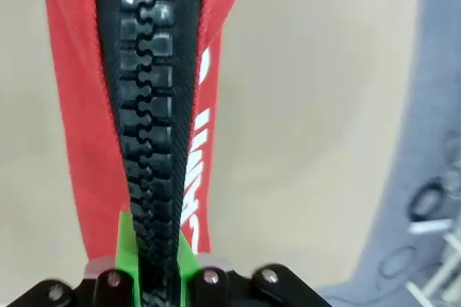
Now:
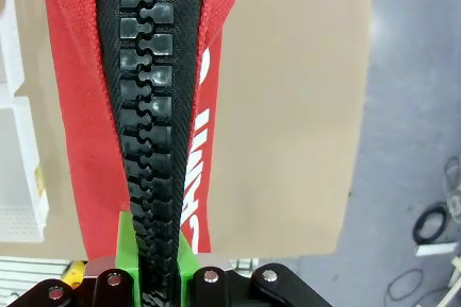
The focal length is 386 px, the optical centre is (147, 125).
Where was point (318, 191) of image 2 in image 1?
[336, 217]
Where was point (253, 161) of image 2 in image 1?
[253, 187]
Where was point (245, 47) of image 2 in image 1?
[244, 26]
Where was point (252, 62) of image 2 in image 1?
[255, 48]
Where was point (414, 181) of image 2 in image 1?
[410, 156]
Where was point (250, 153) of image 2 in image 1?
[249, 176]
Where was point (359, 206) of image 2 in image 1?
hidden
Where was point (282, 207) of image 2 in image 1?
[289, 239]
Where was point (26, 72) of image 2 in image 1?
out of view
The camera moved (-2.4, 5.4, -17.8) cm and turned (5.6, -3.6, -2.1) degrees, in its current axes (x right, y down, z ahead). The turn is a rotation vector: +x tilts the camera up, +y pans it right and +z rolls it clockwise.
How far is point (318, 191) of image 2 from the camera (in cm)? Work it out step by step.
In image 1: (336, 217)
Lens distortion: too large to triangulate
Depth ≈ 57.1 cm
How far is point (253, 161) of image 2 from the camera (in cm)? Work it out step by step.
In image 1: (253, 187)
Lens distortion: small
With the camera's turn undone = (253, 187) rotated by (-5.6, 3.6, 2.1) degrees = (279, 233)
Disparity in y = 233 - 161 = 72 px
Pixels from centre = 233 - 125 = 108 px
Depth = (focal length * move down - pixels from centre * move ahead) / disparity = (386 * 5.4 - 108 * (-17.8)) / 72 = (2084.4 - (-1922.4)) / 72 = 4006.8 / 72 = 55.7 cm
